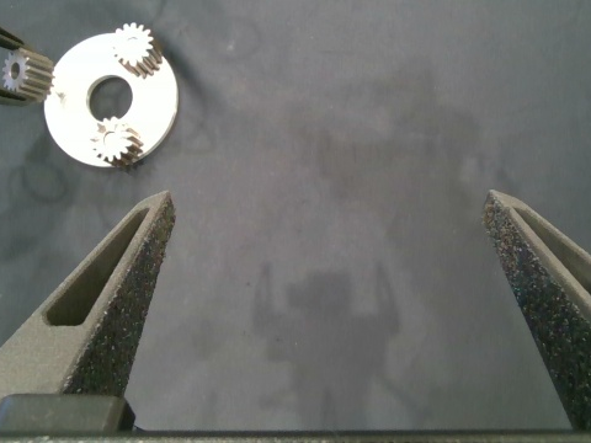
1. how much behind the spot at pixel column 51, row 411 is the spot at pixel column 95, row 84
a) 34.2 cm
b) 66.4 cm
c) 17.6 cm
a)
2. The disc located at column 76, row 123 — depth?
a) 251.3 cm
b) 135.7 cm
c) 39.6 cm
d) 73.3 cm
c)
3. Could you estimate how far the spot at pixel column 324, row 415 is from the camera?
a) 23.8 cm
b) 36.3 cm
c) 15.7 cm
b)
